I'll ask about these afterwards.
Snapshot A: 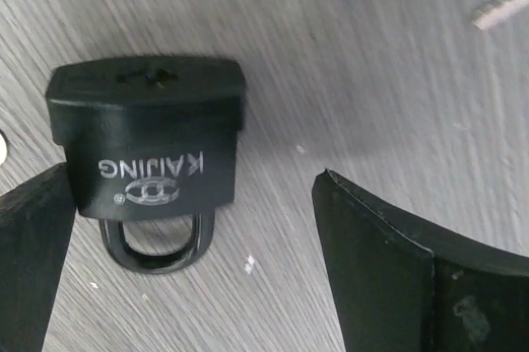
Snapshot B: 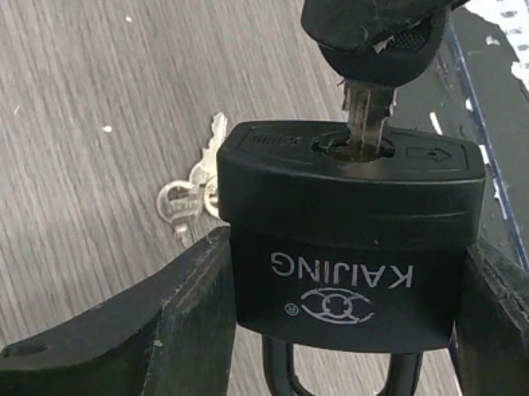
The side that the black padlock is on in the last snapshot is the right.
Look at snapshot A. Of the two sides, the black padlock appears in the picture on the left.
